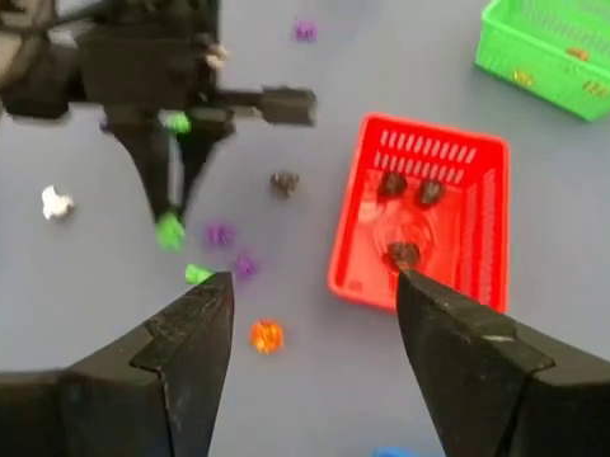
What's the depth of point (564, 281) in this frame in mm? Tell me briefly.
Answer: Roughly 343 mm from the viewpoint.
What's the depth of point (398, 155) in this frame in mm? Tell me briefly.
Answer: Roughly 354 mm from the viewpoint.
What's the depth of point (6, 254) in this frame in mm? Tell me briefly.
Answer: Roughly 322 mm from the viewpoint.
